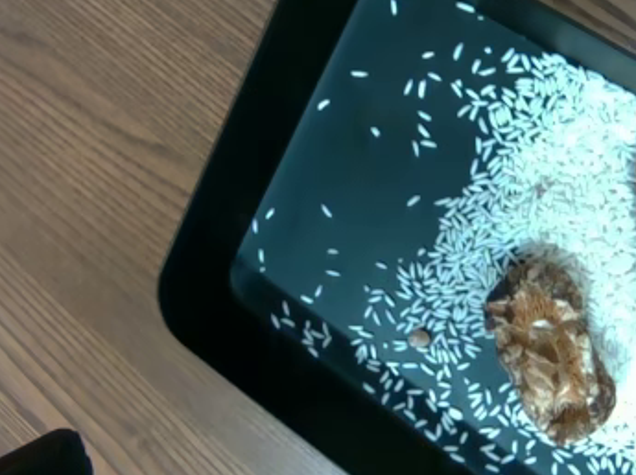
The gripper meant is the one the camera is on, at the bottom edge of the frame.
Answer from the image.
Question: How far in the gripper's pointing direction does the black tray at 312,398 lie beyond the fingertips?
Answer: I'd say 14.2cm.

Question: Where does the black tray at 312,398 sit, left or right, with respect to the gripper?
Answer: Pretty sure it's left.

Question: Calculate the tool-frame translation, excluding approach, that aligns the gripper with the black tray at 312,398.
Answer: It's 2.9cm to the left and 10.6cm down in the gripper's frame.

